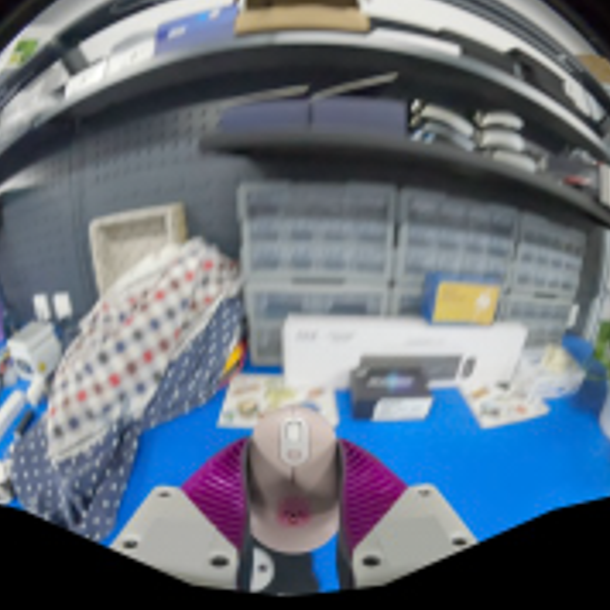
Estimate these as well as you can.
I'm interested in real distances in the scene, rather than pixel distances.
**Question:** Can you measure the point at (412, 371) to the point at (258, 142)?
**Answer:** 19 in

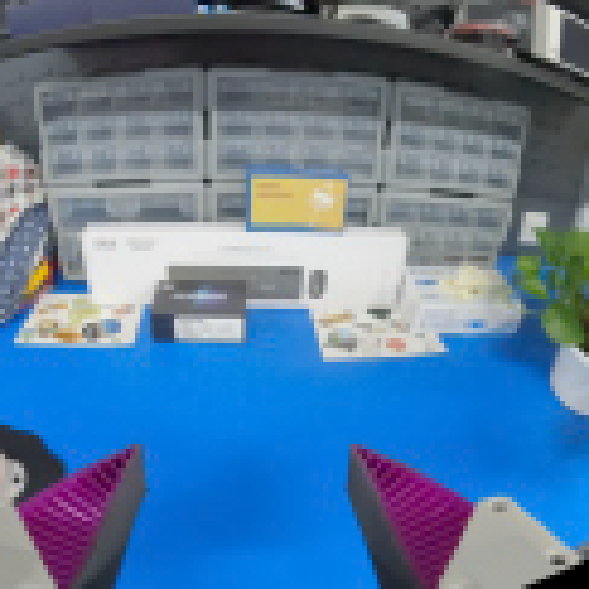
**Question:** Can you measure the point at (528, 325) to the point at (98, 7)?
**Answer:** 36 in

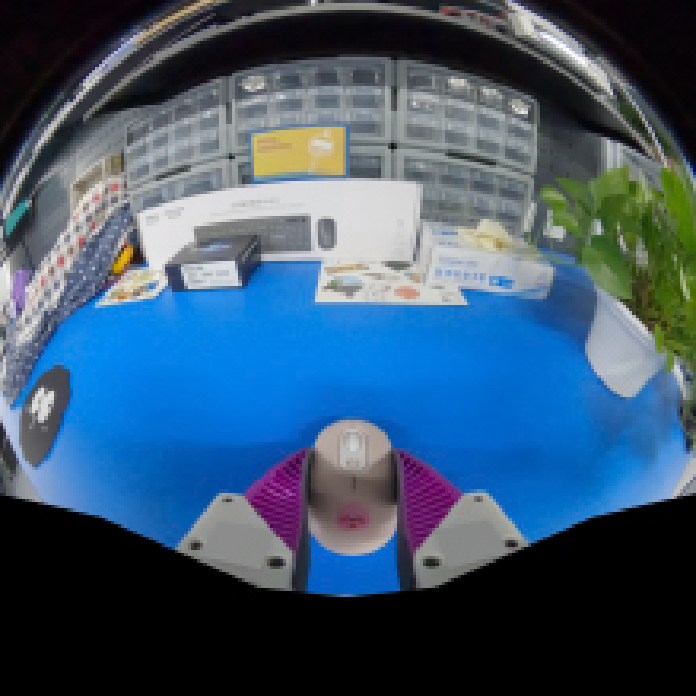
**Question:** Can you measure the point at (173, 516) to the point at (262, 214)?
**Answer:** 17 in

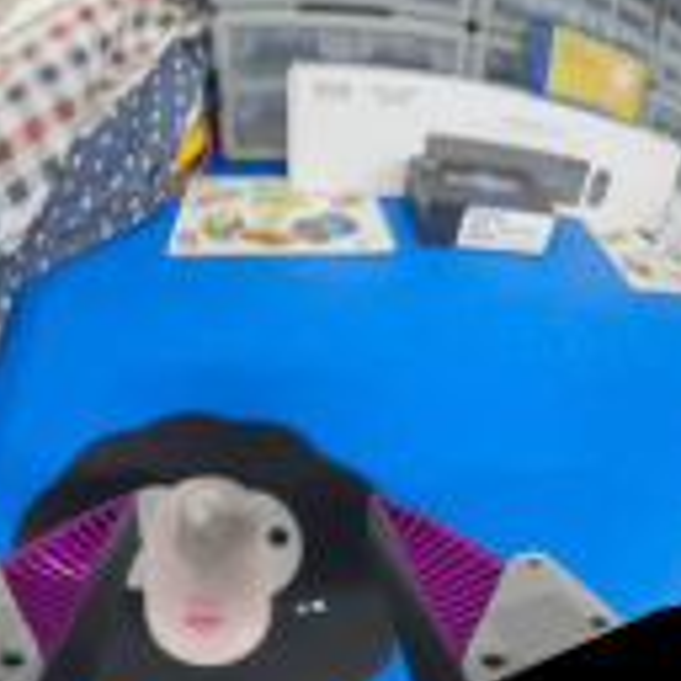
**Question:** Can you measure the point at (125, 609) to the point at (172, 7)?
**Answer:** 23 in

